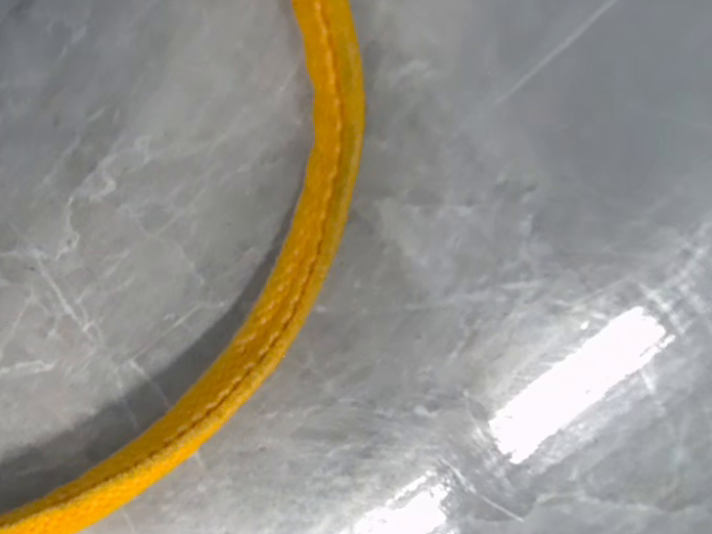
Q: Range to the point at column 548, row 483? I need it in inches. Round it. Leave out the unit.
A: 6
Q: Where along the depth axis is the point at column 186, row 484, counting from the camera? I need it in inches. Round it. Leave out the unit.
A: 6
Q: Work out how far the point at column 118, row 263 is from the camera's viewpoint. I need it in inches. Round it. Leave out the unit.
A: 6
